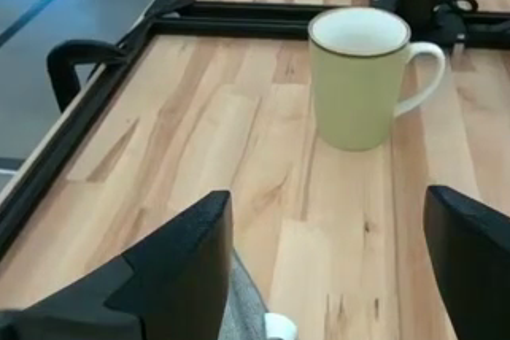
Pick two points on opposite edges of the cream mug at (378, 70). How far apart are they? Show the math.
True size ≈ 13.1 cm
Edges: (374, 9), (383, 141)
Size in the image = √((383 − 374)² + (141 − 9)²) = 132 px
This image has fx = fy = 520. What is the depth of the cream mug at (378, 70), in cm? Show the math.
Distance from the camera = focal length × true size / size in the image = 520 × 13.1 / 132 = 51.6 cm
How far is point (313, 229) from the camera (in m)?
0.447
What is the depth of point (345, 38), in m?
0.497
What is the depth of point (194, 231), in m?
0.083
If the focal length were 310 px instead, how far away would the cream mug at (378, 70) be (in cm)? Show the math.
Distance from the camera = focal length × true size / size in the image = 310 × 13.1 / 132 = 30.8 cm
